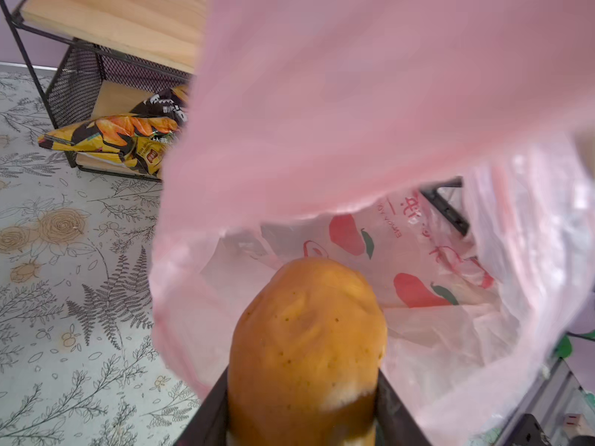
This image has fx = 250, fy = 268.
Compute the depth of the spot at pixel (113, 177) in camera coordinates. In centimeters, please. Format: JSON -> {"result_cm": 34.3}
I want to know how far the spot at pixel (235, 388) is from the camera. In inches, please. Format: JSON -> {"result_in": 2.9}
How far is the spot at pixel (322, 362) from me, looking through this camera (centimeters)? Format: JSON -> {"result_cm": 7.0}
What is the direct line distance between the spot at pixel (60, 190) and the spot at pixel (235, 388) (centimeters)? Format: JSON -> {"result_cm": 36.8}
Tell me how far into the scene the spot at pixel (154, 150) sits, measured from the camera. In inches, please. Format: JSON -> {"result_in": 11.7}
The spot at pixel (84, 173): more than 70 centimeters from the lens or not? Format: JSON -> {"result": false}
